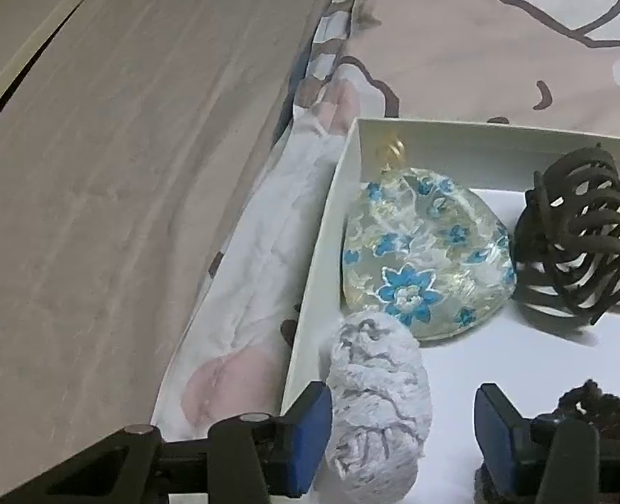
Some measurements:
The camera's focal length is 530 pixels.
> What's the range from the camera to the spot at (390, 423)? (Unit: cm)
19.4
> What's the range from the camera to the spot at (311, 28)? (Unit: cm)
47.4
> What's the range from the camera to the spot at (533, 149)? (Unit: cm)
28.7
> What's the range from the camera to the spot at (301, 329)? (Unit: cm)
21.7
